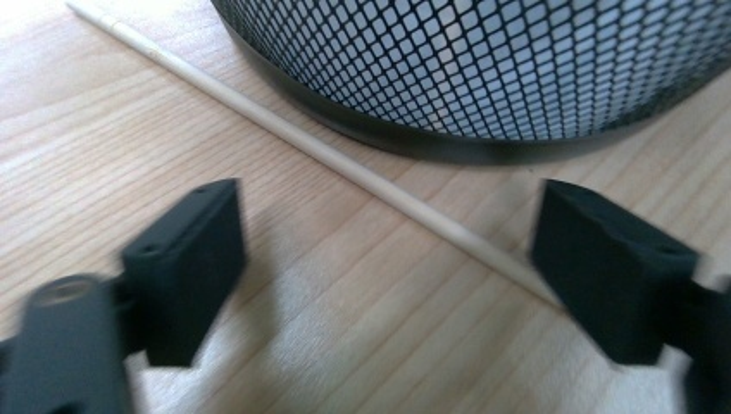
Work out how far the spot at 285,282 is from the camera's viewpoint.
about 10.0 centimetres
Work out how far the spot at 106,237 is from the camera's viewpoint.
about 10.4 centimetres
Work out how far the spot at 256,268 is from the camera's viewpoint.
about 10.1 centimetres
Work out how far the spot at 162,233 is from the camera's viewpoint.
about 6.9 centimetres
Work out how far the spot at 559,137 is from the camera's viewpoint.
about 10.0 centimetres
